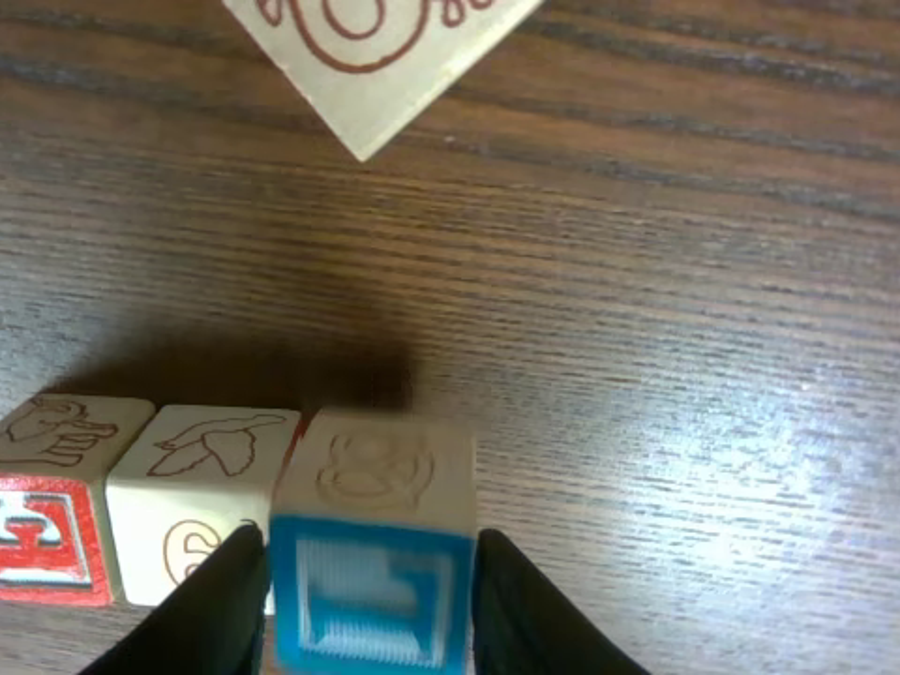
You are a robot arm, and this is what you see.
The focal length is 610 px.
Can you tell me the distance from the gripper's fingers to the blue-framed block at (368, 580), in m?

0.006 meters

